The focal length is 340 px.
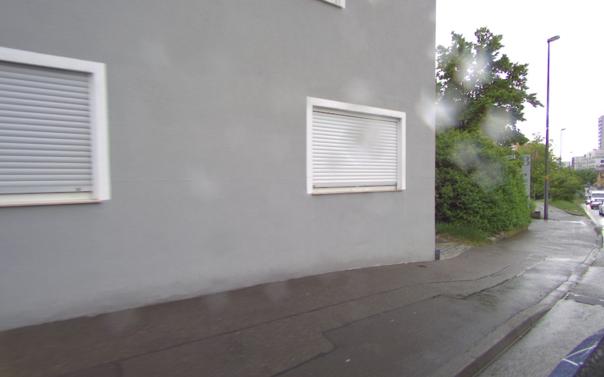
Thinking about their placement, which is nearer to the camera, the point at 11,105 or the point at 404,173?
the point at 11,105

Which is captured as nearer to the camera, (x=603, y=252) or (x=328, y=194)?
(x=328, y=194)

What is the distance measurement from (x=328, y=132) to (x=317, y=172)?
616mm

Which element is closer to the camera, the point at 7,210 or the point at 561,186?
the point at 7,210

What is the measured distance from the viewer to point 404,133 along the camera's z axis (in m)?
6.31

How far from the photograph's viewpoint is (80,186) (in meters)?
3.40

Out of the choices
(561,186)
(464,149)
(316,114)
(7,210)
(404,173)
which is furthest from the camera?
(561,186)

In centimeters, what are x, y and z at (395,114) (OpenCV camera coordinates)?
(165, -125, 610)

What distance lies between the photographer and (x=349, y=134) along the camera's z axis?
18.5 ft

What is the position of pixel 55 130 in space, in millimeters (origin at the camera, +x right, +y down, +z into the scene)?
(-2355, -537, 3265)

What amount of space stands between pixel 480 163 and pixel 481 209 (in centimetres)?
155

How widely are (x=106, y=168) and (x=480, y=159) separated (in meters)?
11.2

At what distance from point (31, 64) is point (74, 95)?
0.40 meters

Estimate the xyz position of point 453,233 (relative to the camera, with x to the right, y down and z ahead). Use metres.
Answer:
(4.26, 1.23, 9.73)

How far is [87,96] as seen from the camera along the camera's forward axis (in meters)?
3.42

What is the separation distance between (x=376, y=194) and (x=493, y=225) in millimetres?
6165

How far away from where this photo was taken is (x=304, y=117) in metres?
4.96

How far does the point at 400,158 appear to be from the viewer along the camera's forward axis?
635 centimetres

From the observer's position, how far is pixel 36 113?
126 inches

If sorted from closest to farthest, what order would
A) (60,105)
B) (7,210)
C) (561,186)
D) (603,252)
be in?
1. (7,210)
2. (60,105)
3. (603,252)
4. (561,186)

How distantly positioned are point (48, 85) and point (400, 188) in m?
5.25

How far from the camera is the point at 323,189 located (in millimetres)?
5345

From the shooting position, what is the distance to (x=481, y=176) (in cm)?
1070
